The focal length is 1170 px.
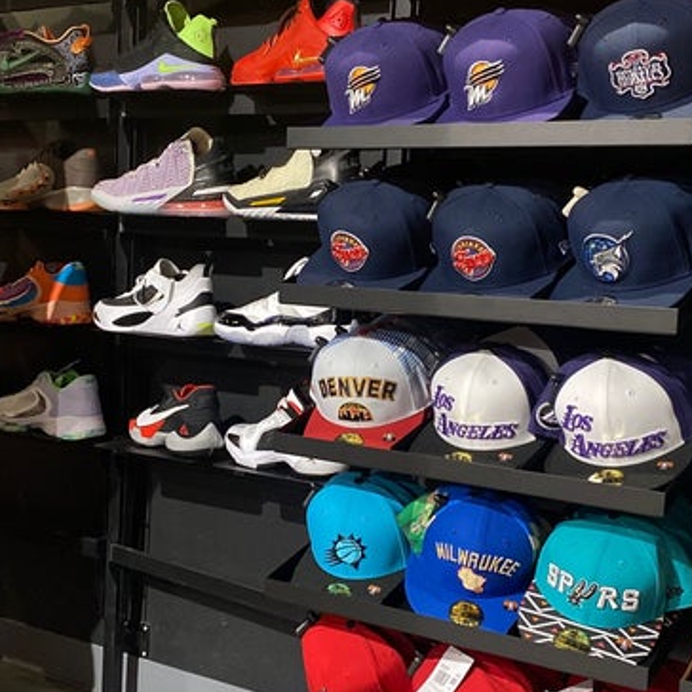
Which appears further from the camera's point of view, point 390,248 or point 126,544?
point 126,544

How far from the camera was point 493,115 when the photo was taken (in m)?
2.05

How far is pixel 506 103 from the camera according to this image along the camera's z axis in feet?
6.67

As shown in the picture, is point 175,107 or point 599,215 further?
point 175,107

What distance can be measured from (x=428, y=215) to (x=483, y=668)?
86cm

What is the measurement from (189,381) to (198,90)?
75cm

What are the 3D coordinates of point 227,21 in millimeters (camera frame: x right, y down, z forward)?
(-287, -779, 2844)

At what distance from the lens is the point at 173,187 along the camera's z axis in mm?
2685

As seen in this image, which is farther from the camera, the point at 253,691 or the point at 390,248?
the point at 253,691

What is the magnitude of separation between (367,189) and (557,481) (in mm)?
652

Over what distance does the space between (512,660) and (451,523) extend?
0.31 meters

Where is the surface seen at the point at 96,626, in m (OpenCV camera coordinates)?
(-0.68, 0.77, 3.14)

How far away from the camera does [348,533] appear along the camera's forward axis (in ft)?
7.40

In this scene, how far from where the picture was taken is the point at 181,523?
302 centimetres

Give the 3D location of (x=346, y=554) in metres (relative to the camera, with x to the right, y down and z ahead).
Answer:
(0.00, 0.41, 2.26)

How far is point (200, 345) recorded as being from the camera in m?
2.75

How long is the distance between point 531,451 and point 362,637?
55cm

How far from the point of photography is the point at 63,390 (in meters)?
2.88

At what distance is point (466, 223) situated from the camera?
6.78ft

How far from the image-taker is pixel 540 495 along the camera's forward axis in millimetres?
1992

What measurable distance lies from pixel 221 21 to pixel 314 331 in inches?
33.8
